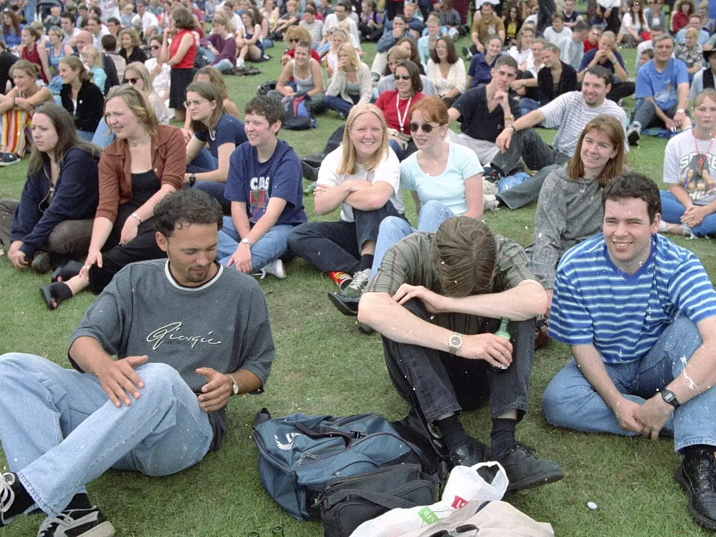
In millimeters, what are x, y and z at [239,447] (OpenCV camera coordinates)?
(-590, 889, 3692)

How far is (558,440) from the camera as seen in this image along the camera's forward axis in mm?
3743

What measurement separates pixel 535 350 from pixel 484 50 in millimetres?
10305

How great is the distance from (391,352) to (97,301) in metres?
1.38

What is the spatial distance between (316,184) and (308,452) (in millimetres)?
2735

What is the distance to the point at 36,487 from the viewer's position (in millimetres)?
2741

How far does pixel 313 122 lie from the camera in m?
10.7

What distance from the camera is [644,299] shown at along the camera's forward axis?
141 inches

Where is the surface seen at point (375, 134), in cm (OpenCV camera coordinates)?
(13, -97, 540)

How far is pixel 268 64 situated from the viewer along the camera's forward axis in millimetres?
16570

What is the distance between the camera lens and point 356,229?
570 centimetres

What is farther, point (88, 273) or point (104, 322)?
point (88, 273)

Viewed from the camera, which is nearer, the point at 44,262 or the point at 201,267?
the point at 201,267

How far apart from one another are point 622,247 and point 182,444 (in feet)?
7.21

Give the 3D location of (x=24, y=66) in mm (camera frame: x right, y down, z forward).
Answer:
(-4042, -2444, 8982)

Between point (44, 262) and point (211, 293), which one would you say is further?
point (44, 262)

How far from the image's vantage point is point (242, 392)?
3388mm

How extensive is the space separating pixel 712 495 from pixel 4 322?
444cm

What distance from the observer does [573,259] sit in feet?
12.0

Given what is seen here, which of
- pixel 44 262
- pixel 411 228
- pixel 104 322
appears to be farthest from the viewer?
pixel 44 262

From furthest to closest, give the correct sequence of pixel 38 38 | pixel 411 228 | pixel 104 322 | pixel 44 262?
pixel 38 38
pixel 44 262
pixel 411 228
pixel 104 322

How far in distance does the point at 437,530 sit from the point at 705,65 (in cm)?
1049

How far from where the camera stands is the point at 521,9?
16.8 meters
